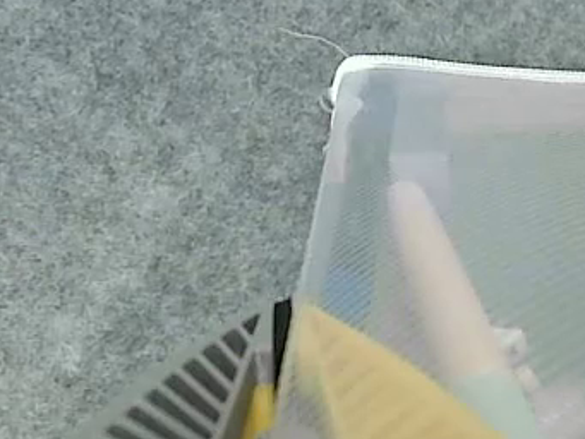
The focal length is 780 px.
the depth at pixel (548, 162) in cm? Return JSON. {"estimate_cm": 19.5}
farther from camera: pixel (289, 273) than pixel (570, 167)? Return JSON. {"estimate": true}
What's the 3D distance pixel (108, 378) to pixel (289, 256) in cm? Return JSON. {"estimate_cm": 7.3}
